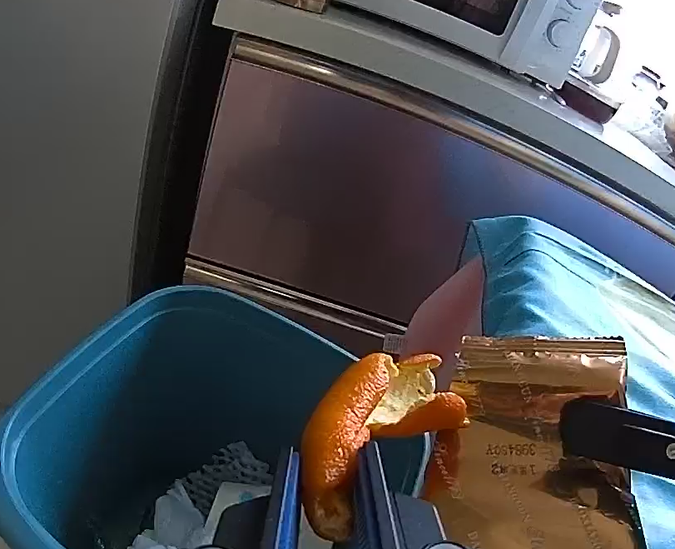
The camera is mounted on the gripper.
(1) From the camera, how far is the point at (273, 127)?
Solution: I'd say 0.60 m.
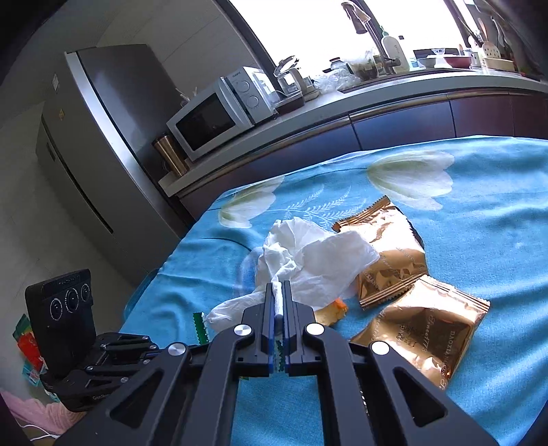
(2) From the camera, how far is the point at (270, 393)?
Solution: I'd say 0.13 m.
